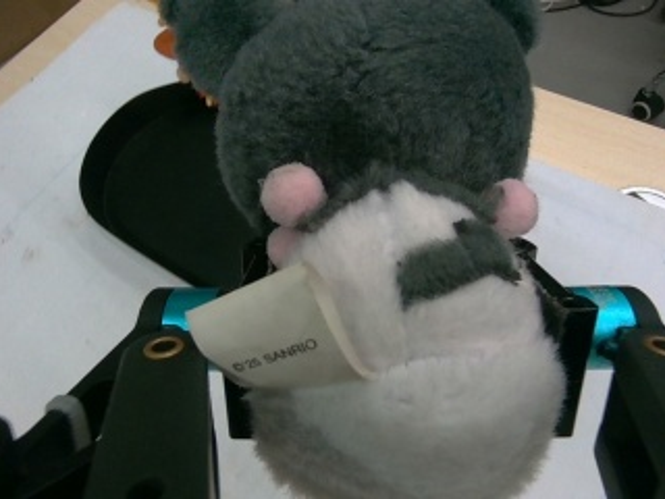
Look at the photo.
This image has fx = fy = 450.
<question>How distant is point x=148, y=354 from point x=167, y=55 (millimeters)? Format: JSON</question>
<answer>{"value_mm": 241}</answer>
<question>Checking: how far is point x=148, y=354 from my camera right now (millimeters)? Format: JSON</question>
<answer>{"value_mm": 70}</answer>
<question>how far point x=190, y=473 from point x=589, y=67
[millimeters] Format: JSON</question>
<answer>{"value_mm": 1393}</answer>
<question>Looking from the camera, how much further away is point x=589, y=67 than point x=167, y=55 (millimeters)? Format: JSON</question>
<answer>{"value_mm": 895}</answer>
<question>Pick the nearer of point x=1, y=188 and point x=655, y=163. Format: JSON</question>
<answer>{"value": "point x=655, y=163"}</answer>
